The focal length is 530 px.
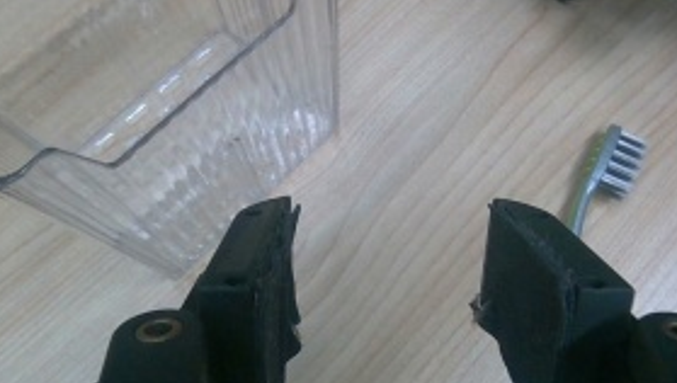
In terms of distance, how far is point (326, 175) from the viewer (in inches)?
8.69

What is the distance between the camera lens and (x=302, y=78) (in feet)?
0.58

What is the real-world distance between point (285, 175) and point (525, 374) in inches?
5.77

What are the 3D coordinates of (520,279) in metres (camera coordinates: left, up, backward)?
(-0.032, -0.015, -0.091)

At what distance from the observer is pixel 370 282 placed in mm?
202

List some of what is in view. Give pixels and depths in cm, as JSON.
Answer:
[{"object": "toothbrush", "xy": [583, 195], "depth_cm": 20.2}, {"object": "container", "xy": [192, 117], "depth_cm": 14.4}]

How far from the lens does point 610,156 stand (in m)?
0.20

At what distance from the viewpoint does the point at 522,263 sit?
0.09m

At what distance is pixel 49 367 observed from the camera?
19.7 centimetres

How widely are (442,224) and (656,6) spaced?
147 millimetres

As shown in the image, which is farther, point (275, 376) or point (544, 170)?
point (544, 170)

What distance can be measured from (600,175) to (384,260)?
8.9 centimetres

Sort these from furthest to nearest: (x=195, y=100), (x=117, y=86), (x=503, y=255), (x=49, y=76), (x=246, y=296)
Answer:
(x=117, y=86), (x=49, y=76), (x=195, y=100), (x=503, y=255), (x=246, y=296)

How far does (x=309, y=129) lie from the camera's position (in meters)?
0.21

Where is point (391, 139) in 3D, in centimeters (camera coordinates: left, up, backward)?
(-2.3, 2.2, -22.6)

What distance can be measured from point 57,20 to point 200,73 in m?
0.07

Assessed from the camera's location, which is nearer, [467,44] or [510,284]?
[510,284]

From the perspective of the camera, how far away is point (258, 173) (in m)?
0.20
